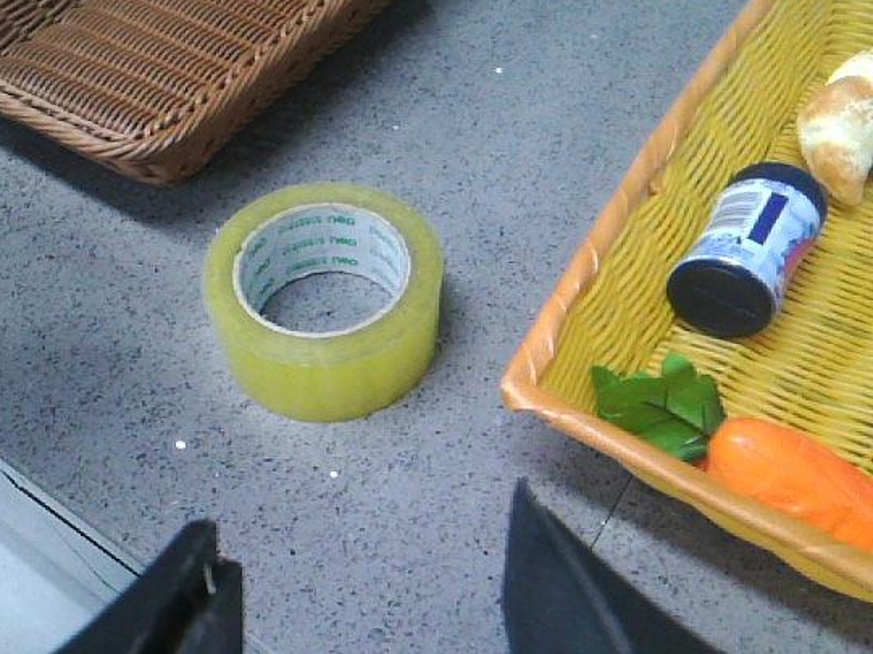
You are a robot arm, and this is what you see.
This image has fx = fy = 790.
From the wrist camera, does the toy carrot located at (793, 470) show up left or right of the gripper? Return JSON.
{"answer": "right"}

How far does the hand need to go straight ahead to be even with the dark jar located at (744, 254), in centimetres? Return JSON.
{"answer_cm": 24.0}

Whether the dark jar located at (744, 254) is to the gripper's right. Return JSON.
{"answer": true}

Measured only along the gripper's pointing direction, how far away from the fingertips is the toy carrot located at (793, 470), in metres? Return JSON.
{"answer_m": 0.164}

